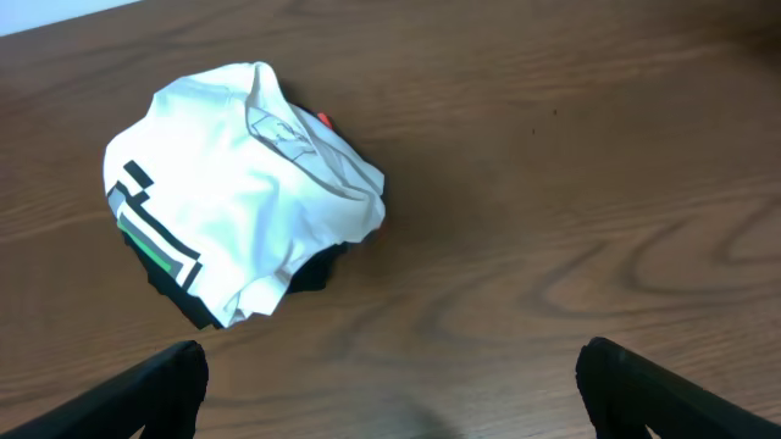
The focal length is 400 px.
Is the white cloth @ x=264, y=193 on the left or right of the gripper as seen in the photo?
=> left
What's the approach-axis offset to the white cloth from the fingertips, in cm? Number only.
=> 22.7
